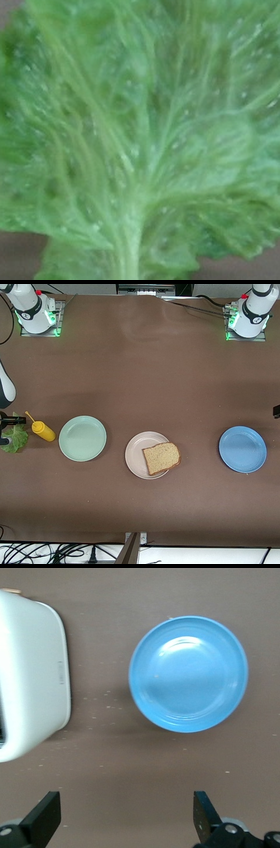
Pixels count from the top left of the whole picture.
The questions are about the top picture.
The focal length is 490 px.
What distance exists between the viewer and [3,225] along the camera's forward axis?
0.140m

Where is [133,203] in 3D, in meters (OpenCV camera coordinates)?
(-0.002, 0.017, 0.131)

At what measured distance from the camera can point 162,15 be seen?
0.410 feet

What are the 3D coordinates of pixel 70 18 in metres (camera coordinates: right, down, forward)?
(-0.016, -0.028, 0.115)

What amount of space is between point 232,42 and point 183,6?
15 millimetres

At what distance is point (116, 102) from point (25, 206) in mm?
42

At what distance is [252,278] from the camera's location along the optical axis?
16.6 centimetres

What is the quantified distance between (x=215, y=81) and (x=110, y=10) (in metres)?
0.032

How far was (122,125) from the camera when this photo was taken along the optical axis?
0.414 feet

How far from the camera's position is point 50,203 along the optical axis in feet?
0.455

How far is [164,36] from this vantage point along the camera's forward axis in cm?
12.6

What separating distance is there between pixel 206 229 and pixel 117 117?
0.175ft

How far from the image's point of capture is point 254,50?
0.127 metres

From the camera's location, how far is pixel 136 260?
0.138m
